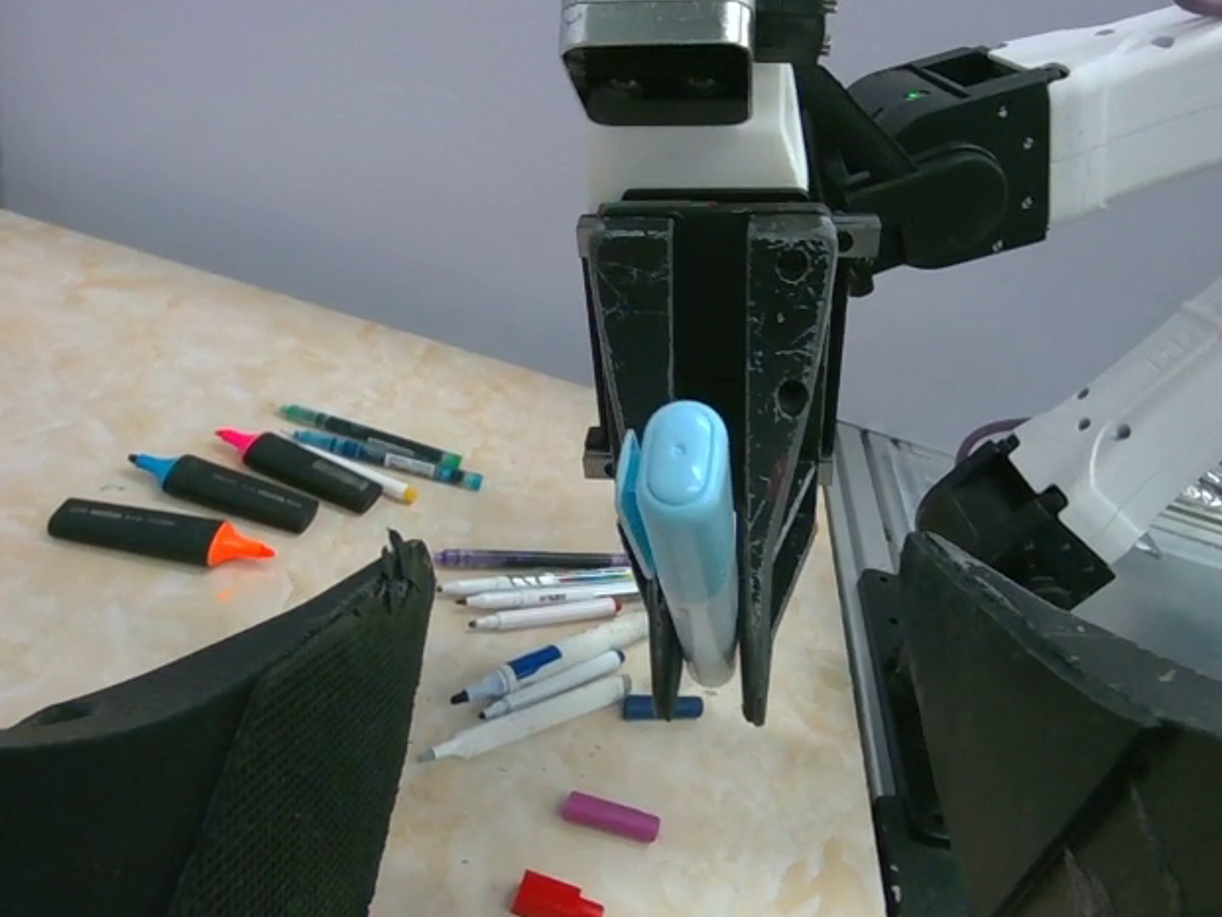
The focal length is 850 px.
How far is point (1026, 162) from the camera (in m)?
0.288
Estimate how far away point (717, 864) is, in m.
0.369
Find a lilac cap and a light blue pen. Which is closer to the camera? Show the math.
Lilac cap: pixel (591, 809), depth ~ 36.2 cm
Light blue pen: pixel (677, 518), depth ~ 14.0 cm
Compare the depths: 14.0 < 36.2
Answer: light blue pen
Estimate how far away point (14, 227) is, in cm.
62.0
